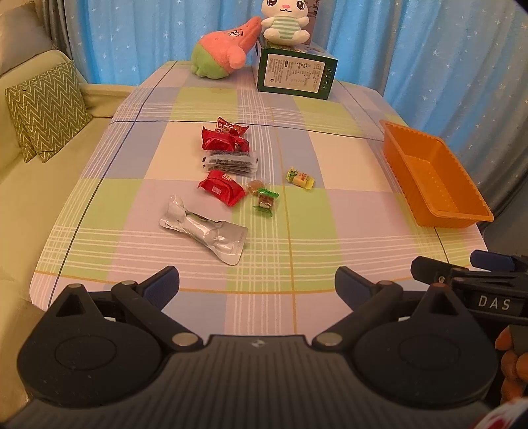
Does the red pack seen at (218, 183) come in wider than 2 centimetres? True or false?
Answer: true
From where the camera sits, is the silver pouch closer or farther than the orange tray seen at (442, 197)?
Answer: closer
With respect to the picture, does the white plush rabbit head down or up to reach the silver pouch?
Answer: down
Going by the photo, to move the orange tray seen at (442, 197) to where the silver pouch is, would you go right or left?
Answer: left
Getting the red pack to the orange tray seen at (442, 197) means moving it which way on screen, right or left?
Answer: right
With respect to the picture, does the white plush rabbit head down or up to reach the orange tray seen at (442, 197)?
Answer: down
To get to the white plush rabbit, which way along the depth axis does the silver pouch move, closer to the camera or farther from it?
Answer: farther
